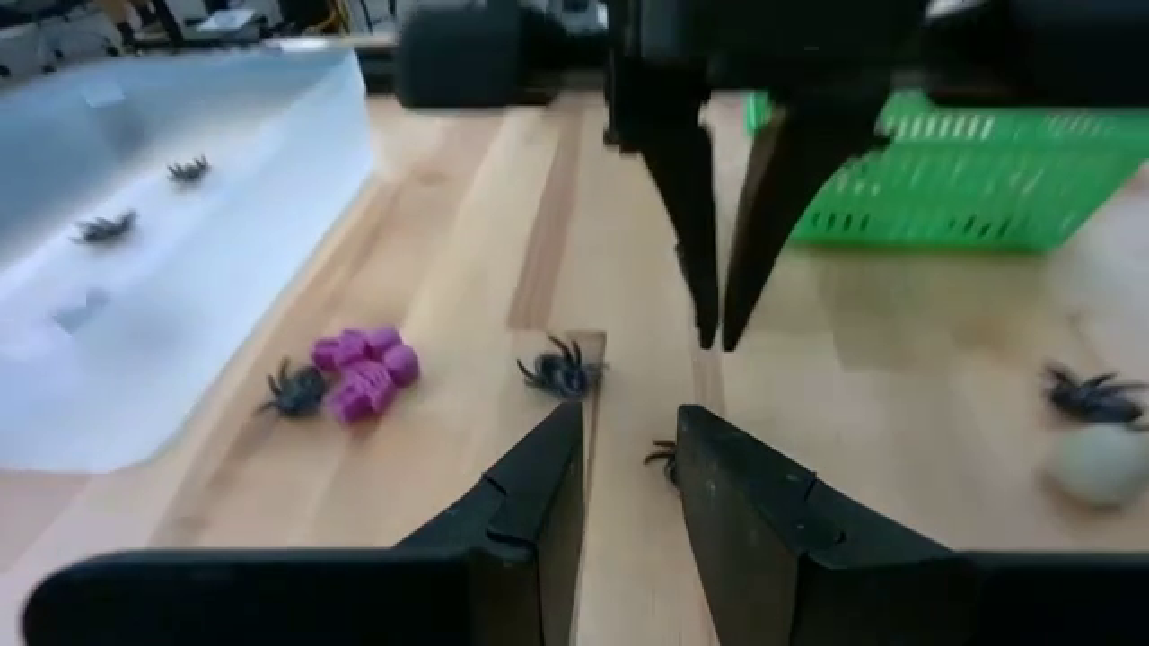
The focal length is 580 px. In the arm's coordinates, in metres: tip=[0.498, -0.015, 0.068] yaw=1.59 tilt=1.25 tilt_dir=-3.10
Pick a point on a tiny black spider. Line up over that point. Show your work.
Tiny black spider: pixel (1090, 401)
Spot straight below the gripper: (636, 607)
Error right in the picture ≈ 0.151 m
Error up in the picture ≈ 0.057 m
Picture right, in the arm's axes = (cos(yaw), sin(yaw)) = (cos(1.59), sin(1.59)) = (-0.019, 1.000)
Picture up, in the arm's axes = (-sin(yaw), cos(yaw)) = (-1.000, -0.019)
Move = error right * picture right + error up * picture up = 0.151 * (-0.019, 1.000) + 0.057 * (-1.000, -0.019) = (-0.060, 0.150) m
Target = tip + move = (0.498, -0.015) + (-0.060, 0.150) = (0.438, 0.135) m
Distance to move = sqrt((-0.060)^2 + 0.150^2) = 0.162 m
Lined up already (within 0.02 m)? 0.162 >= 0.02, so no
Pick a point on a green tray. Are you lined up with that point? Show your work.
Green tray: pixel (991, 178)
Spot straight below the gripper: (636, 607)
Error right in the picture ≈ 0.151 m
Error up in the picture ≈ 0.140 m
Picture right, in the arm's axes = (cos(yaw), sin(yaw)) = (cos(1.59), sin(1.59)) = (-0.019, 1.000)
Picture up, in the arm's axes = (-sin(yaw), cos(yaw)) = (-1.000, -0.019)
Move = error right * picture right + error up * picture up = 0.151 * (-0.019, 1.000) + 0.140 * (-1.000, -0.019) = (-0.143, 0.148) m
Target = tip + move = (0.498, -0.015) + (-0.143, 0.148) = (0.355, 0.133) m
Distance to move = sqrt((-0.143)^2 + 0.148^2) = 0.206 m
Lined up (within 0.02 m)? 0.206 >= 0.02, so no
